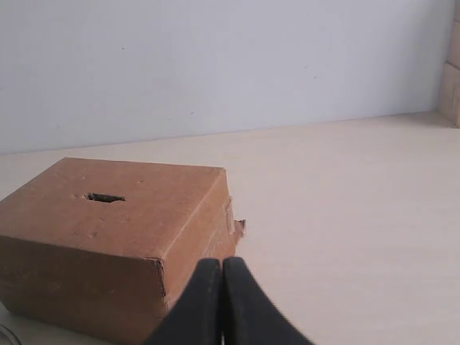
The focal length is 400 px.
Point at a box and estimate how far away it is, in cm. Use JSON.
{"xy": [96, 242], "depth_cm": 30.4}
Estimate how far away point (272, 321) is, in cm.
8.2
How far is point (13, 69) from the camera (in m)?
0.690
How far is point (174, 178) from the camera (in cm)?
37.0
